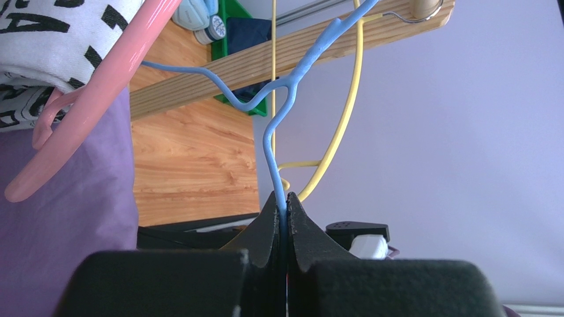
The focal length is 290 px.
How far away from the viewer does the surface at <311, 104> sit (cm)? 102.1
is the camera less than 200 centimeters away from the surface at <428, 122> Yes
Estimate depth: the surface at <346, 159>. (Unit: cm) 94.2
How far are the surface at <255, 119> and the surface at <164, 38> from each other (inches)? 16.8
